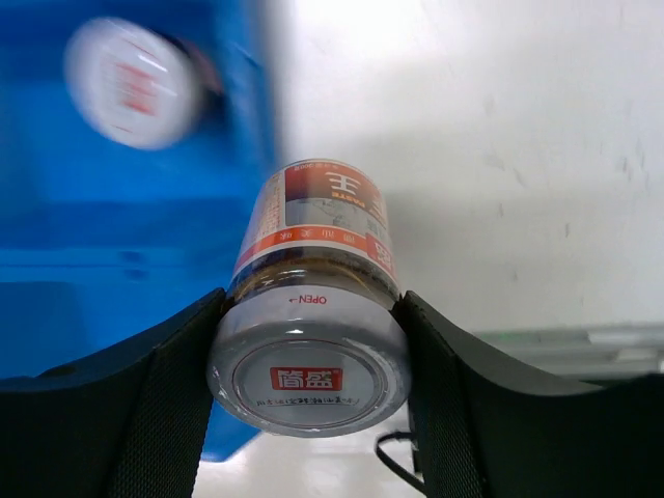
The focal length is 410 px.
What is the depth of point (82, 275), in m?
0.253
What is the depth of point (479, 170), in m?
0.300
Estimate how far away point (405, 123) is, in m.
0.297
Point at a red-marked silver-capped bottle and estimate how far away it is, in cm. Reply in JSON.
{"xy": [307, 362], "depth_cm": 10.8}
